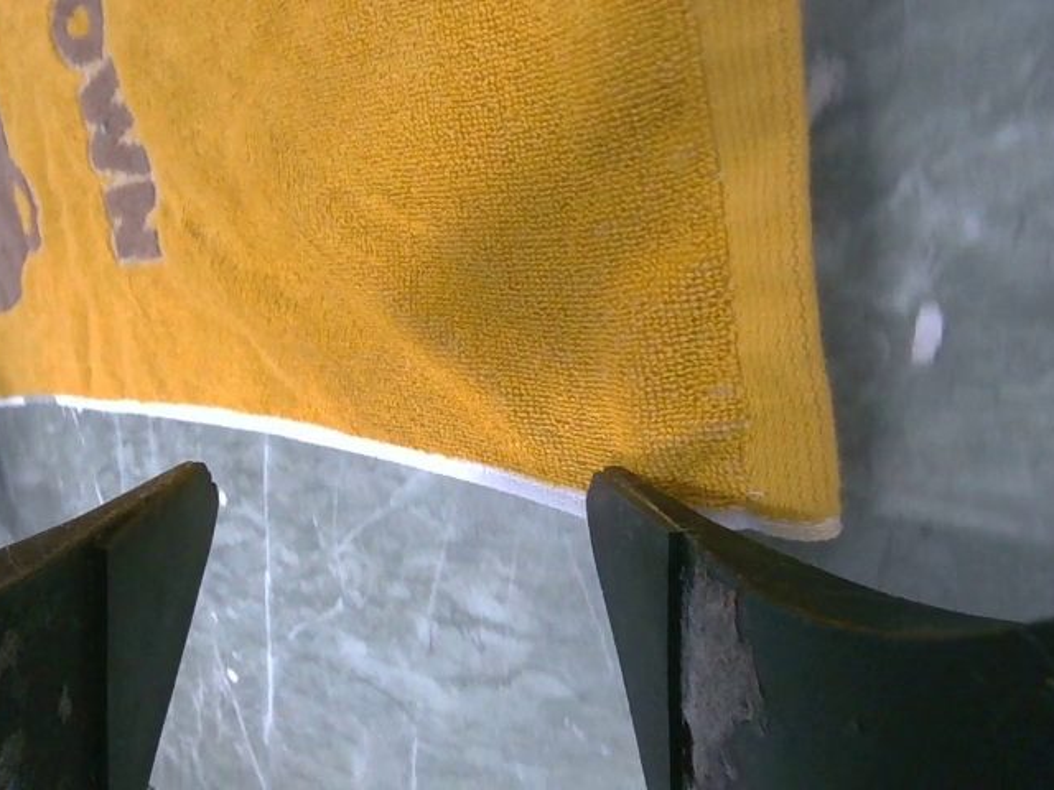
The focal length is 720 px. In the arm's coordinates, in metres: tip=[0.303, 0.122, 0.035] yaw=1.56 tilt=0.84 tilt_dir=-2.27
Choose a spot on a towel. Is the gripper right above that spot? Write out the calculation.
Towel: at (404, 231)
Going straight down, the gripper lands at: (482, 437)
Offset right in the picture ≈ -0.021 m
Offset up in the picture ≈ 0.046 m
Picture right, in the arm's axes = (cos(yaw), sin(yaw)) = (cos(1.56), sin(1.56)) = (0.011, 1.000)
Picture up, in the arm's axes = (-sin(yaw), cos(yaw)) = (-1.000, 0.011)
Move = offset right · picture right + offset up · picture up = -0.021 · (0.011, 1.000) + 0.046 · (-1.000, 0.011) = (-0.046, -0.020) m
Target = tip + move = (0.303, 0.122) + (-0.046, -0.020) = (0.257, 0.102) m
Length of the move = √((-0.046)² + (-0.020)²) = 0.050 m
Lined up (within 0.02 m)? 0.050 ≥ 0.02, so no
